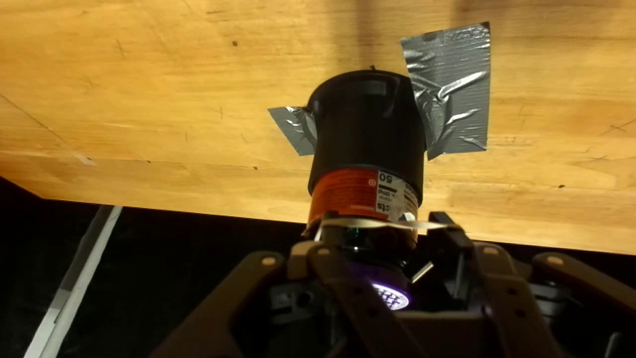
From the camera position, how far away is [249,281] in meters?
0.101

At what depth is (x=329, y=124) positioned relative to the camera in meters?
0.259

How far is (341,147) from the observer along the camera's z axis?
240 mm

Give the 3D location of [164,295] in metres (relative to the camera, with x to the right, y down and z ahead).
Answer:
(-0.306, 0.225, 0.716)

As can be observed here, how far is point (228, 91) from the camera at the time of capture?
0.970 feet

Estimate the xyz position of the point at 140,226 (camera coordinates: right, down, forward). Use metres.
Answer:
(-0.401, 0.102, 0.814)

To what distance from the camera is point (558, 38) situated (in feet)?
0.666

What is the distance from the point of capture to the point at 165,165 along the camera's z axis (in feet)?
1.437

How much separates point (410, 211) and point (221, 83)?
0.175 metres

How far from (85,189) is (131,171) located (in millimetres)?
150

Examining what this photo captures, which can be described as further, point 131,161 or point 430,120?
point 131,161

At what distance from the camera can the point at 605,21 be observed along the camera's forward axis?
0.622 ft

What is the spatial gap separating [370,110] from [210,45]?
12.0cm

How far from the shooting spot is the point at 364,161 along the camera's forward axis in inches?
9.01

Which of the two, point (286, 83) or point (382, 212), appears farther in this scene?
point (286, 83)

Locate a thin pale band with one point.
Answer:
(377, 223)

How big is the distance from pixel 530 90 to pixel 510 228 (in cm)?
24.1

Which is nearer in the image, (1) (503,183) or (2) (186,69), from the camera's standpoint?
(2) (186,69)
